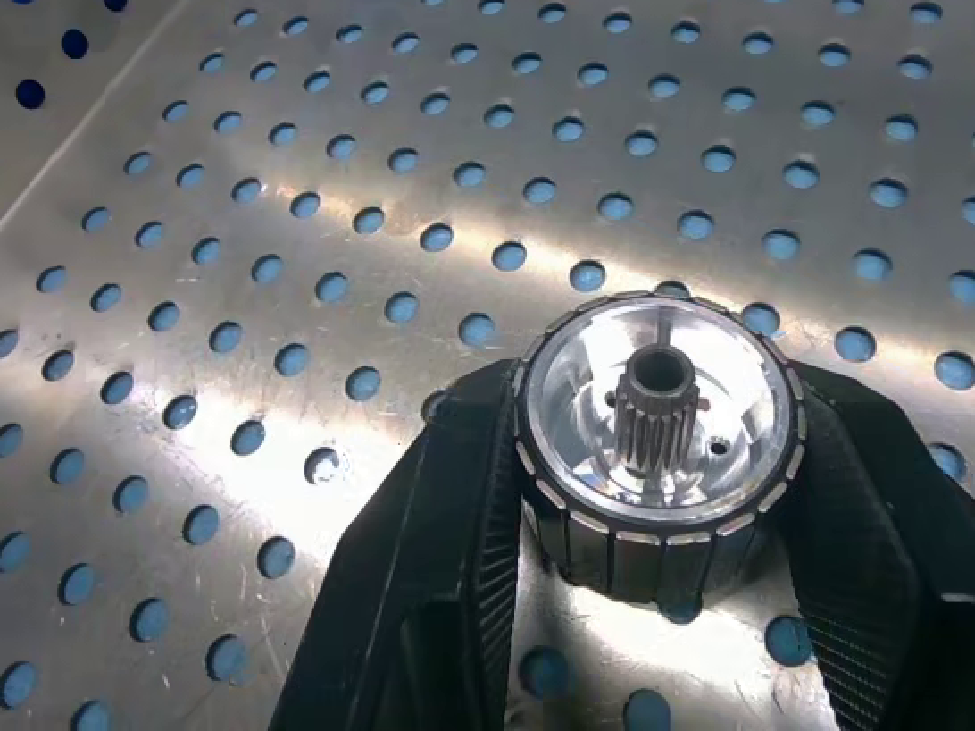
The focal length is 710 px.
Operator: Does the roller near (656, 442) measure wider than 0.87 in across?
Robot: yep
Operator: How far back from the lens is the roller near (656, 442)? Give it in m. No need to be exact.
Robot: Approximately 0.08 m.
